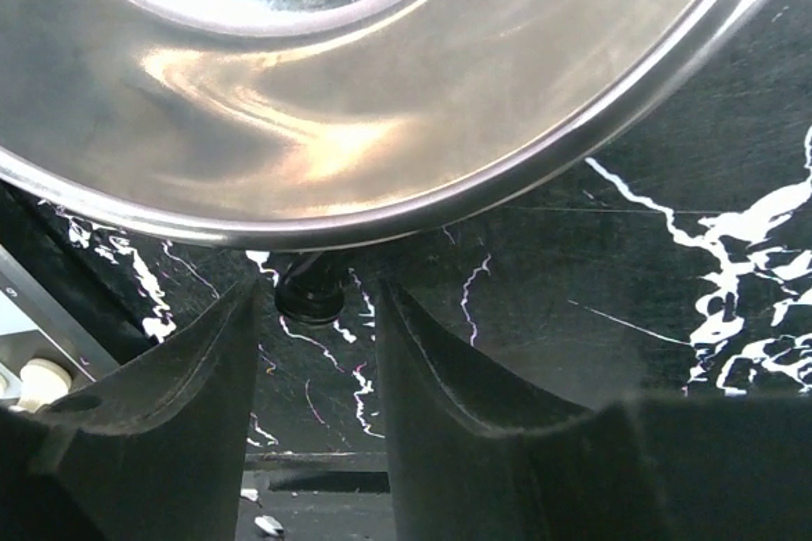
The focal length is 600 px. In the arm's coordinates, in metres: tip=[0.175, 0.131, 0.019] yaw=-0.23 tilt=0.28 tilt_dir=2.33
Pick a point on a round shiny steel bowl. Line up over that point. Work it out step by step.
Round shiny steel bowl: at (263, 62)
Where the gripper would land: (320, 284)
Offset right in the image ~ -0.009 m
Offset up in the image ~ 0.064 m
Image right, in the arm's axes = (cos(yaw), sin(yaw)) = (cos(-0.23), sin(-0.23)) = (0.974, -0.228)
Image up, in the arm's axes = (-sin(yaw), cos(yaw)) = (0.228, 0.974)
Move = offset right * image right + offset up * image up = -0.009 * (0.974, -0.228) + 0.064 * (0.228, 0.974) = (0.006, 0.064) m
Target = tip + move = (0.175, 0.131) + (0.006, 0.064) = (0.181, 0.195) m
Length of the move = sqrt(0.006**2 + 0.064**2) = 0.064 m
Lined up before the move (within 0.02 m)? 0.064 >= 0.02, so no
